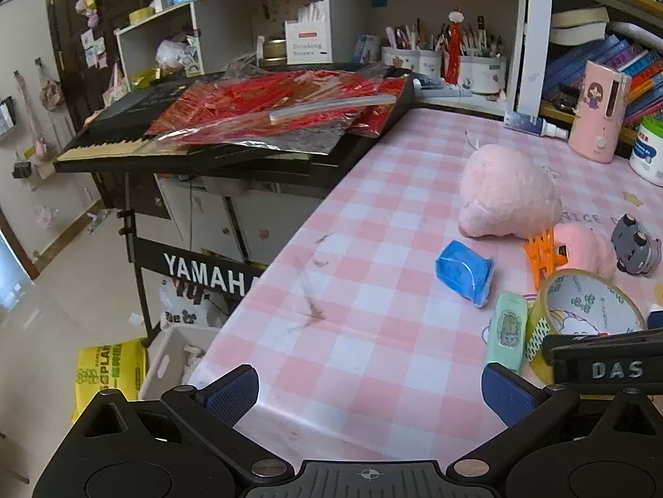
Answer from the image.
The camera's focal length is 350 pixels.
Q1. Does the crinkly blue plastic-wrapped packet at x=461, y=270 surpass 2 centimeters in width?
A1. Yes

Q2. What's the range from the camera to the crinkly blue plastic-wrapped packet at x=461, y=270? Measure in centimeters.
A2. 25.9 centimeters

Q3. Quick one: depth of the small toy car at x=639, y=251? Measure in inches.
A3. 10.3 inches

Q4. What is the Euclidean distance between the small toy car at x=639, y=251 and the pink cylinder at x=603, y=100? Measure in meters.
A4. 0.309 meters

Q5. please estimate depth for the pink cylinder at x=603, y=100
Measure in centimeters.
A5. 39.7 centimeters

